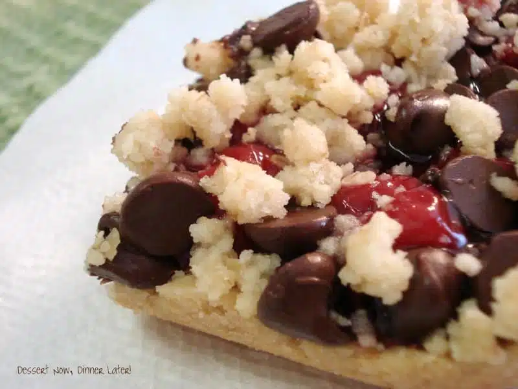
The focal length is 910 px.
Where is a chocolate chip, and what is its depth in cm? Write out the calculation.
Pixel: (164, 212)
Opposite edges: (129, 240), (197, 184)
Apparent size = √((197 − 129)² + (240 − 184)²) = 88 px
Actual size ≈ 1.1 cm
Depth = focal length × actual size / apparent size = 910 × 1.1 / 88 = 11.4 cm
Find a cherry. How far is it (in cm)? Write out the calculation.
Pixel: (406, 211)
Opposite edges: (341, 187), (463, 233)
Apparent size = √((463 − 341)² + (233 − 187)²) = 130 px
Actual size ≈ 1.5 cm
Depth = focal length × actual size / apparent size = 910 × 1.5 / 130 = 10.5 cm
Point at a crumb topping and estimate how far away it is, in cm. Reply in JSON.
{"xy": [376, 260], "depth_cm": 10.1}
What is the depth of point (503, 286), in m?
0.097
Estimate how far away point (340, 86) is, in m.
0.121
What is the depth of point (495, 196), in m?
0.108
